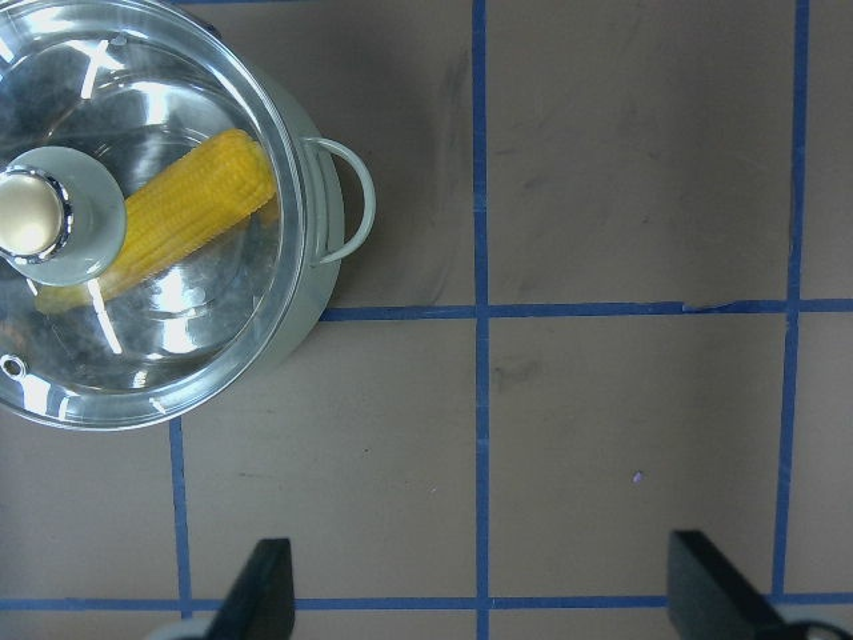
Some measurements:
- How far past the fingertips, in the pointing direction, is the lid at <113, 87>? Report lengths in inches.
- 10 inches.
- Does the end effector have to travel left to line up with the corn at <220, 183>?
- Yes.
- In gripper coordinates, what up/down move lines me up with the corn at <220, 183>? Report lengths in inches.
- 5 inches up.
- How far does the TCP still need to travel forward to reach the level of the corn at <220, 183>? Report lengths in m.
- 0.23 metres.
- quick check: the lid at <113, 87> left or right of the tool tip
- Left.
